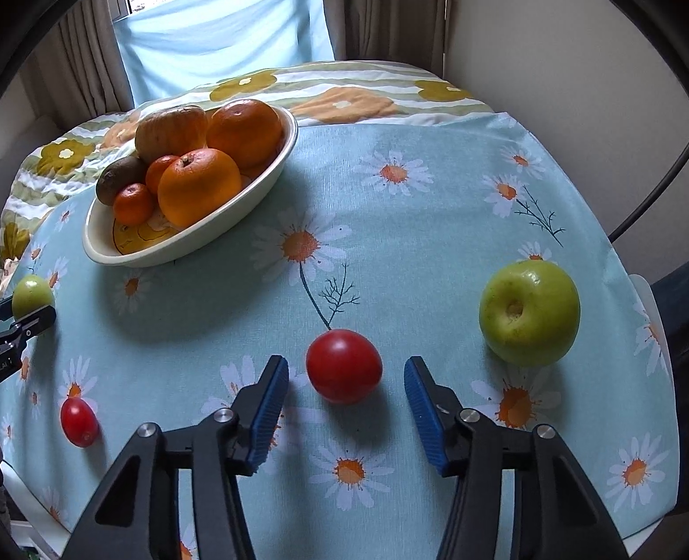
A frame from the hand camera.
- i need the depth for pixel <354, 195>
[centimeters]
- 18.6 cm.
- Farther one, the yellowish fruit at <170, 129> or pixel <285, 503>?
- The yellowish fruit at <170, 129>.
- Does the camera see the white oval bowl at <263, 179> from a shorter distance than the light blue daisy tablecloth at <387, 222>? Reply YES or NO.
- YES.
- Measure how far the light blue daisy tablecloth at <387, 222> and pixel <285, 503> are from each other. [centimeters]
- 17.1 cm.
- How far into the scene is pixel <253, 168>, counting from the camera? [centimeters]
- 19.3 cm.
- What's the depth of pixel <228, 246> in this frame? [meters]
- 0.166 m.
